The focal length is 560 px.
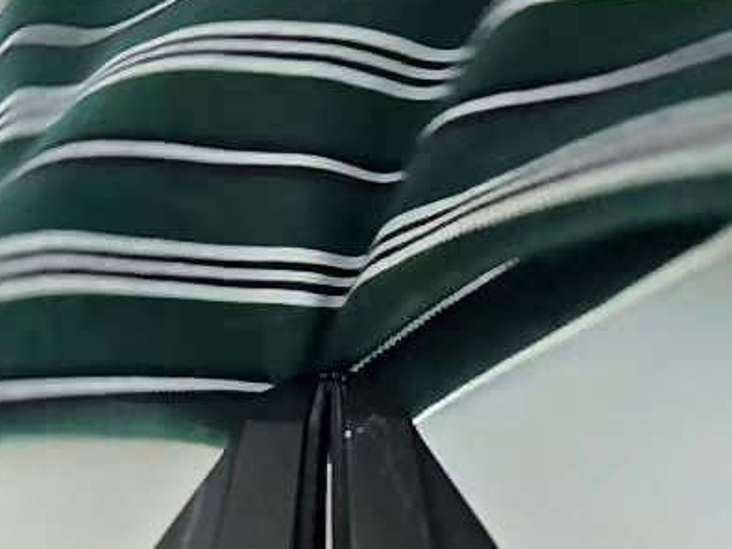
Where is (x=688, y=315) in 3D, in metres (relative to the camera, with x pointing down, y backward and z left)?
(0.009, -0.116, -0.065)

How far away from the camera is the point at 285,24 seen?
4.74 inches

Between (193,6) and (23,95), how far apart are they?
50 millimetres

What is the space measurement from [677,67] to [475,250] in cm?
4.4

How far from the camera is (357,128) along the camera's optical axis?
0.110 m

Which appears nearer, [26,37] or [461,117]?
[461,117]

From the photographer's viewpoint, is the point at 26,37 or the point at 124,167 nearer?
the point at 124,167

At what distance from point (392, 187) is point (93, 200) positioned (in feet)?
0.183

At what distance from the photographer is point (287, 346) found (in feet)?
0.314

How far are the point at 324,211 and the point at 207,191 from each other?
0.073 feet

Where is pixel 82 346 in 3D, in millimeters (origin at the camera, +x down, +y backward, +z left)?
(13, -98, 51)

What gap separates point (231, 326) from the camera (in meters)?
0.098

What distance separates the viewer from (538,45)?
0.349 ft

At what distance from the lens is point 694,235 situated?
0.094 metres

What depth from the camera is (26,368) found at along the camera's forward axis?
3.83 inches

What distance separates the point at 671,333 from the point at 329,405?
3.11 inches

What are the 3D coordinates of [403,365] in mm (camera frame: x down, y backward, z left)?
(15, -94, -6)

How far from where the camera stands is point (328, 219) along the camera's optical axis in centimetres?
10.3

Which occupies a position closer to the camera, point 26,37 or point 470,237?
point 470,237

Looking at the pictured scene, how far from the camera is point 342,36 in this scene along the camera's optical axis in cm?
11.7
